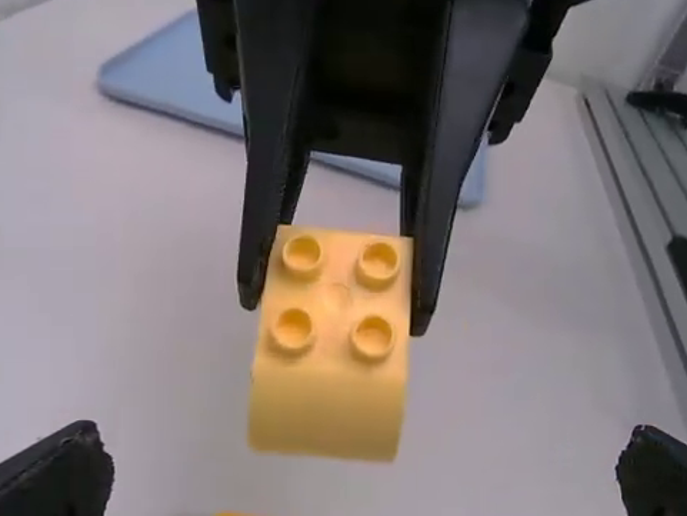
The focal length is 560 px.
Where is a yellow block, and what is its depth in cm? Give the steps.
Pixel: (332, 398)
Endpoints: (323, 456), (341, 230)
Apparent span = sqrt((341 - 323)^2 + (456 - 230)^2) = 227 px
Actual span ≈ 4.7 cm
Distance = focal length * actual span / apparent span = 560 * 4.7 / 227 = 11.6 cm
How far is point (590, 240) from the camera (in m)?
0.52
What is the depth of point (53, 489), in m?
0.08
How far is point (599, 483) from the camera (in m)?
0.32
